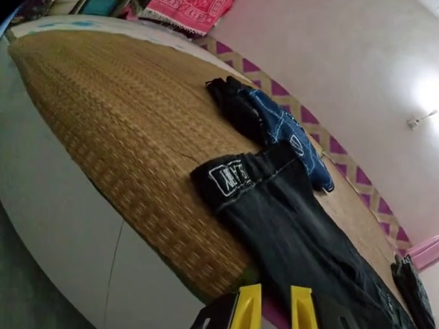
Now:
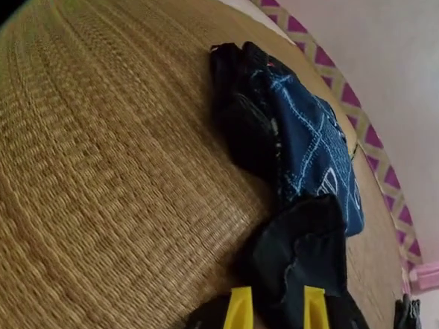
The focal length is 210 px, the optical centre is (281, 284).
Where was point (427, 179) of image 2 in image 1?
[392, 168]
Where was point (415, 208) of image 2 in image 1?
[390, 197]
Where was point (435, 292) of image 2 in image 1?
[432, 268]
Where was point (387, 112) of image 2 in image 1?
[342, 120]
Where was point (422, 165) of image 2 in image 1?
[385, 157]
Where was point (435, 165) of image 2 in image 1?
[396, 154]
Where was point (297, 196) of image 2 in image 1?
[277, 144]
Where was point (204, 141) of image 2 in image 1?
[222, 122]
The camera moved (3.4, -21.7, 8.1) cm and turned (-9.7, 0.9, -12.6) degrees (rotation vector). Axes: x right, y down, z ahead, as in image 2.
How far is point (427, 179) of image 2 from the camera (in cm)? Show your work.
Same point in image 1: (392, 168)
Lens distortion: too large to triangulate
Depth by eye ≈ 143.0 cm
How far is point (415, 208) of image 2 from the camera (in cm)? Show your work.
Same point in image 1: (390, 197)
Lens distortion: too large to triangulate
Depth by eye ≈ 165.7 cm
